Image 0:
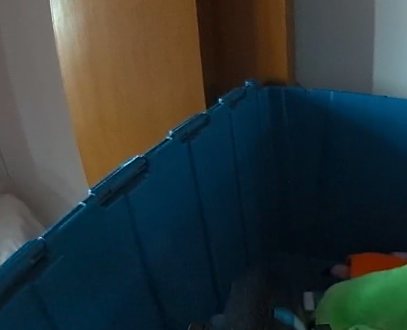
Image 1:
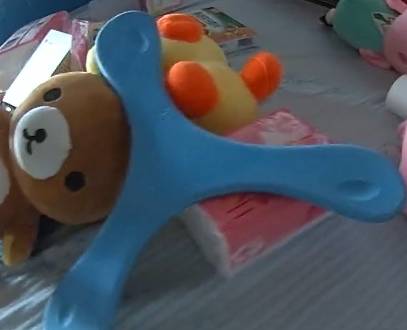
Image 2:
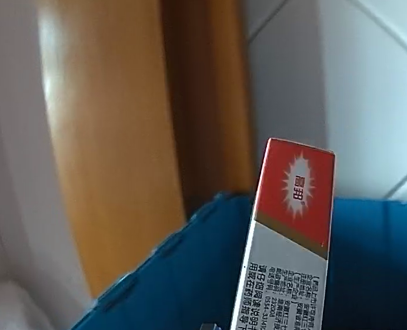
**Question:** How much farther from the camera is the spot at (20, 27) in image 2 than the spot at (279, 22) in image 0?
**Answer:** 49.4 cm

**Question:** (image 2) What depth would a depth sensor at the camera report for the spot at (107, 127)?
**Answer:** Approximately 68.7 cm

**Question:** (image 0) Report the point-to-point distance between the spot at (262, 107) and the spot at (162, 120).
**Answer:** Approximately 17.1 cm

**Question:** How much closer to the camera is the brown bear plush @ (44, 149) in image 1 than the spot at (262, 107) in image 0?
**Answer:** 29.6 cm

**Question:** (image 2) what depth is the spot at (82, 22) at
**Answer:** Approximately 65.9 cm

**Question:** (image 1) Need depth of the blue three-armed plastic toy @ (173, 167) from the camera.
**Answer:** Approximately 21.8 cm

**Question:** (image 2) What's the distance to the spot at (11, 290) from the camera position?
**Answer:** Approximately 105.2 cm

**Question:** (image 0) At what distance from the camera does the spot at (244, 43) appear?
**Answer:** Approximately 53.0 cm

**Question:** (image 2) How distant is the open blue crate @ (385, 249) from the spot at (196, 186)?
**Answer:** Approximately 36.0 cm

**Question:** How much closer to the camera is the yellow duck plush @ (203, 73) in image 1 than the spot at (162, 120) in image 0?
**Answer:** 33.8 cm

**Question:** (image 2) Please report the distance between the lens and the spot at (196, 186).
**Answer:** Approximately 68.6 cm

